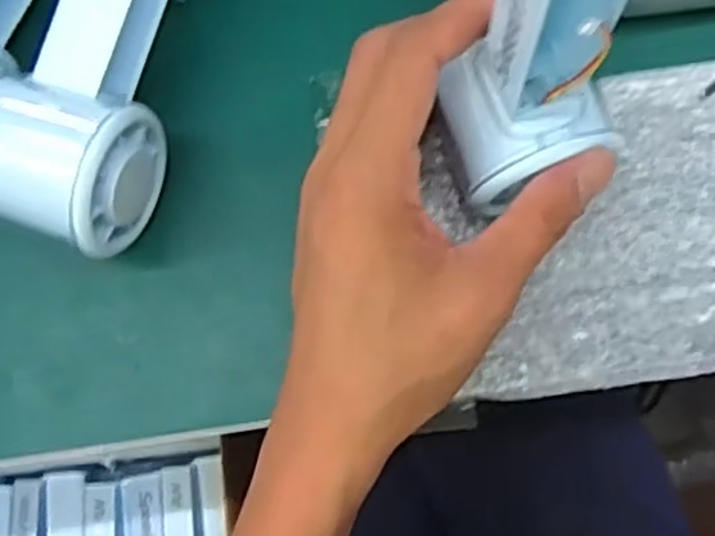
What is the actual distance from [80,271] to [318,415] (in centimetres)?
12.5

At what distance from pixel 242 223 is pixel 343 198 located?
0.089 m

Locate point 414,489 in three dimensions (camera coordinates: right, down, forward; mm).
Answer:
(33, 125, 445)

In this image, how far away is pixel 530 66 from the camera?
0.859ft

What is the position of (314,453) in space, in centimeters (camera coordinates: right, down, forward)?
(-1.4, 6.1, 26.1)

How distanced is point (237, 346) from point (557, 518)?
0.696ft

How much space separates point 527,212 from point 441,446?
225mm

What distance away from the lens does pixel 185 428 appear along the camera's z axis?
12.49 inches

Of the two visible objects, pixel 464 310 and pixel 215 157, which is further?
pixel 215 157

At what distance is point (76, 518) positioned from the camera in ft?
2.282

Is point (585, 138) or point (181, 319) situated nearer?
point (585, 138)

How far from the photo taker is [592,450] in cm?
42.3

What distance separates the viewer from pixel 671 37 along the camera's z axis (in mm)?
343

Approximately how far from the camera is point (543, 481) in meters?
0.425

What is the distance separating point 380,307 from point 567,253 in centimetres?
10.1

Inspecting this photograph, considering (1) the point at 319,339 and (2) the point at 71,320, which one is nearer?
(1) the point at 319,339

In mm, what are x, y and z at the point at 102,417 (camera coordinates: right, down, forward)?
(-101, 60, 319)

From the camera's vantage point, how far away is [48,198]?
10.97 inches

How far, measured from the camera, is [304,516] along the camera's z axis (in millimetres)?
262

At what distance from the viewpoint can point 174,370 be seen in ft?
1.045

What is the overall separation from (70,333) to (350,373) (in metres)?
0.132
